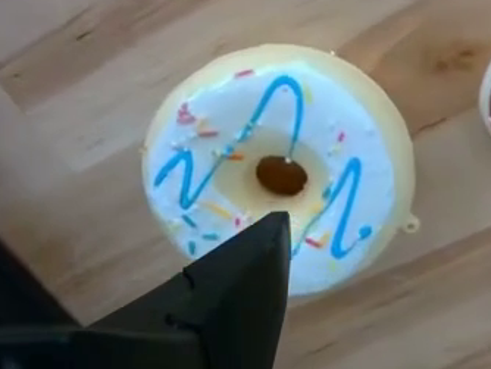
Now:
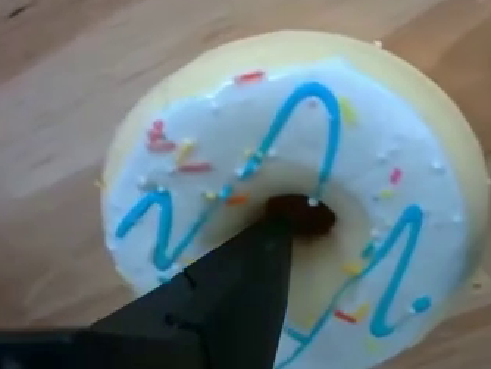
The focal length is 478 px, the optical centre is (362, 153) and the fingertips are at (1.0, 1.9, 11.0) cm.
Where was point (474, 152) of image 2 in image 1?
[397, 121]
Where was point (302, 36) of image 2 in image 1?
[279, 47]
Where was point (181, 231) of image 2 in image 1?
[198, 179]
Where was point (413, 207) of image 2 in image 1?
[354, 159]
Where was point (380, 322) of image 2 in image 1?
[337, 246]
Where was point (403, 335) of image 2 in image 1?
[354, 257]
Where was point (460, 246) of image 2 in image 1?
[390, 187]
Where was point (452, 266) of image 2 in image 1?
[385, 203]
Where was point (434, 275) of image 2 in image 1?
[372, 209]
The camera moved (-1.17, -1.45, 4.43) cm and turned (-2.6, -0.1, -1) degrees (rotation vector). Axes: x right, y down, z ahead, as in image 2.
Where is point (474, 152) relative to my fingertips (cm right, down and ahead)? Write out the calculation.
In image 1: (397, 121)
Lens distortion: small
Without the rotation = (397, 121) rotated by (2.6, 0.1, 1) degrees = (399, 100)
Parallax in x = 399 − 474 = -75 px
Pixels from centre = 399 − 362 = 37 px
Depth = (focal length × move right − pixels from centre × move ahead) / parallax = (478 × (-1.17) − 37 × 4.43) / (-75) = (-559.26 − 163.91) / (-75) = -723.17 / (-75) = 9.6 cm
Right of the camera = (x − centre x) × depth / focal length = (474 − 362) × 9.6 / 478 = 2.2 cm
Down from the camera = (y − centre y) × depth / focal length = (152 − 153) × 9.6 / 478 = 0.0 cm
From the fingertips = (right, down, depth) − fingertips = (2.2, 0.0, 9.6) − (1.0, 1.9, 11.0) = (1.2, -1.9, -1.4) cm
Would the fingertips close on that exact spot? no
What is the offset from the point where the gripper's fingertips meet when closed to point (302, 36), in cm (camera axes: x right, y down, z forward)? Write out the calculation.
In image 1: (279, 47)
Lens distortion: small
Without the rotation = (279, 47) rotated by (2.6, 0.1, 1) degrees = (281, 23)
Parallax in x = 281 − 302 = -21 px
Pixels from centre = 281 − 362 = -81 px
Depth = (focal length × move right − pixels from centre × move ahead) / parallax = (478 × (-1.17) − (-81) × 4.43) / (-21) = (-559.26 − (-358.83)) / (-21) = -200.43 / (-21) = 9.5 cm
Right of the camera = (x − centre x) × depth / focal length = (302 − 362) × 9.5 / 478 = -1.2 cm
Down from the camera = (y − centre y) × depth / focal length = (36 − 153) × 9.5 / 478 = -2.3 cm
From the fingertips = (right, down, depth) − fingertips = (-1.2, -2.3, 9.5) − (1.0, 1.9, 11.0) = (-2.2, -4.2, -1.5) cm
Would the fingertips close on that exact spot? no
